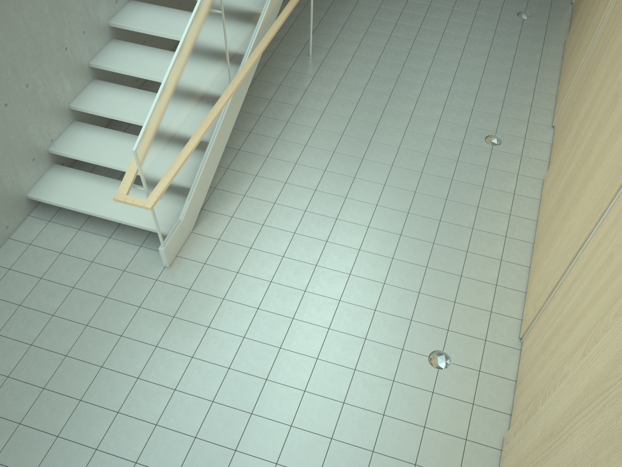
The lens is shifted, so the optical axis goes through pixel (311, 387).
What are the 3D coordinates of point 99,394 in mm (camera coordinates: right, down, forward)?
(-1650, 53, 4022)

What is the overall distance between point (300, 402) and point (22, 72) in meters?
3.74

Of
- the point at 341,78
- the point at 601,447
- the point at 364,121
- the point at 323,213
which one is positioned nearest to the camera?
the point at 601,447

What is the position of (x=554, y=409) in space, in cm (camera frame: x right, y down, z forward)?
(141, 12, 299)

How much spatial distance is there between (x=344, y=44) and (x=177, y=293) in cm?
444

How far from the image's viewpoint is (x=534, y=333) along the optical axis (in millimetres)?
4068

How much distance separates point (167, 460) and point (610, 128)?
153 inches

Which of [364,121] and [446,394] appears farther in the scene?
[364,121]

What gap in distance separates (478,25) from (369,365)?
5742mm

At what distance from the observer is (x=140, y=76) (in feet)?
16.7

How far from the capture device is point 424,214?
512 cm

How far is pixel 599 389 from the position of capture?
2439 mm

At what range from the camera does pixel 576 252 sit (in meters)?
3.50

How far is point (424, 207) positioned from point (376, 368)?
2000 mm

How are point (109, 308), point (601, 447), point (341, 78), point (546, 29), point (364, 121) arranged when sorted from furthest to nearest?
1. point (546, 29)
2. point (341, 78)
3. point (364, 121)
4. point (109, 308)
5. point (601, 447)

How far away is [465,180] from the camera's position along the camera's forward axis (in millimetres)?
5383

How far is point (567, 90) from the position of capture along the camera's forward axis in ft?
18.5

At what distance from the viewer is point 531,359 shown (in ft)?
12.8

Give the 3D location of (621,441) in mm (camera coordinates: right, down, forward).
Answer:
(1251, 216, 2077)

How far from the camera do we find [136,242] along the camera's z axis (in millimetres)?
4833

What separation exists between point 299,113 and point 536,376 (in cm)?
416

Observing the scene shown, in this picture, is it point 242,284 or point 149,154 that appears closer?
point 149,154

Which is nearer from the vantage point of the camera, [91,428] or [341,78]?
[91,428]
